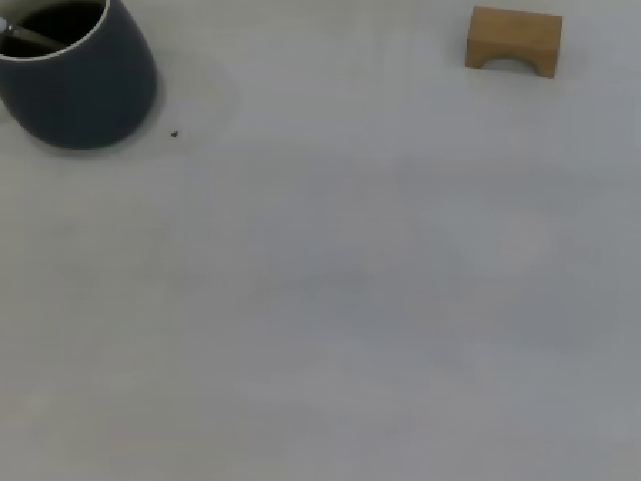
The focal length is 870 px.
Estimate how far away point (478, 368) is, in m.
0.49
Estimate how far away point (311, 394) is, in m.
0.48
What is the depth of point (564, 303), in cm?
50.6
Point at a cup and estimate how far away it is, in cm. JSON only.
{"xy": [82, 77], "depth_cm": 50.6}
